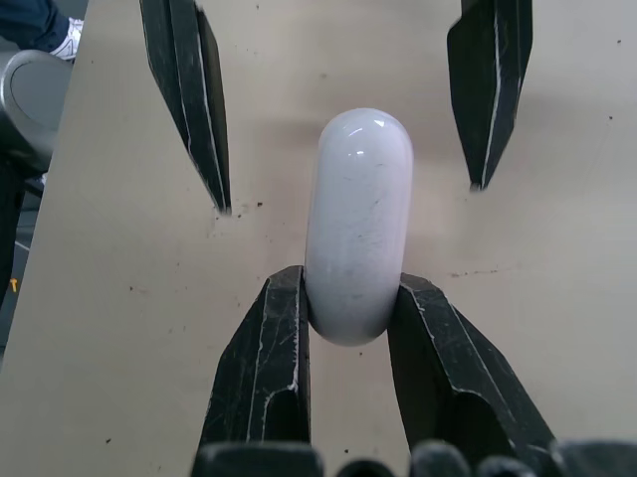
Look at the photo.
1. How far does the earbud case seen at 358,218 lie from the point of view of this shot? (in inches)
3.0 in, roughly.
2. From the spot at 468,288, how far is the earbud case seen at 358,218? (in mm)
78 mm
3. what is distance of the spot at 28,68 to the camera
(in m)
Estimated at 0.306 m.
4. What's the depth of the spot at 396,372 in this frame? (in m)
0.081 m, roughly.
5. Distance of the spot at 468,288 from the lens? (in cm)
Estimated at 13.8 cm.
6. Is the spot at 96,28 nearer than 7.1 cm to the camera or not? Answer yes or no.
no
